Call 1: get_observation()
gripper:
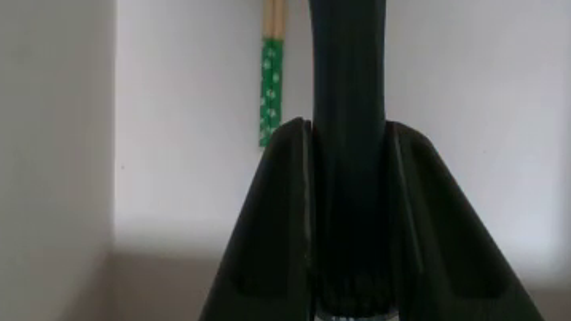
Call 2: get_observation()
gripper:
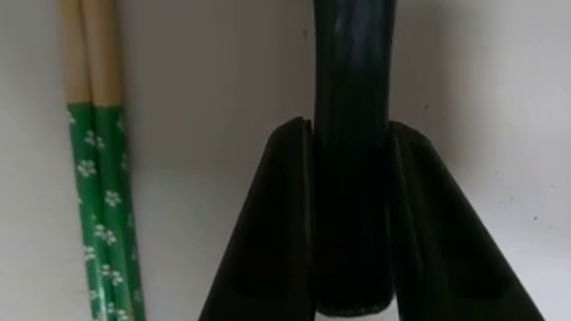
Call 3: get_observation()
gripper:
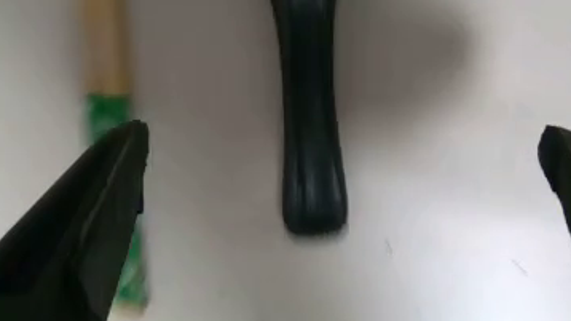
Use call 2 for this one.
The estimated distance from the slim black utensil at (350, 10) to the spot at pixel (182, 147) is 6.3 centimeters.
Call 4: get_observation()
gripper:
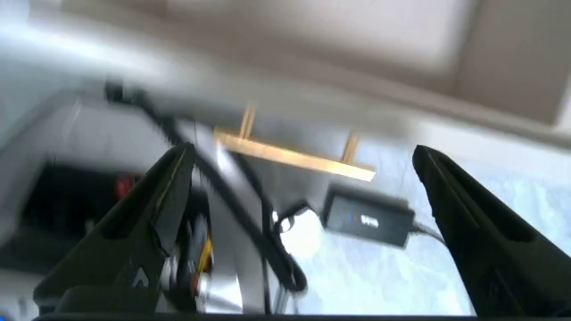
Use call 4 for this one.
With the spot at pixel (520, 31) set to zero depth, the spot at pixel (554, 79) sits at -3.4 centimeters.
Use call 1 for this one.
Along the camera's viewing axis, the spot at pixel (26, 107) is 26.4 centimeters out.
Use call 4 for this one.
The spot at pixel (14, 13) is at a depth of 15.5 centimeters.
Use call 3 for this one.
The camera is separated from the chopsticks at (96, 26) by 17.5 centimeters.
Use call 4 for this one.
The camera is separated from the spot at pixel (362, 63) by 32.1 centimeters.
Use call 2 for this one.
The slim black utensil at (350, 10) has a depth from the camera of 10.6 centimeters.
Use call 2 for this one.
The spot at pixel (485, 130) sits 14.2 centimeters from the camera.
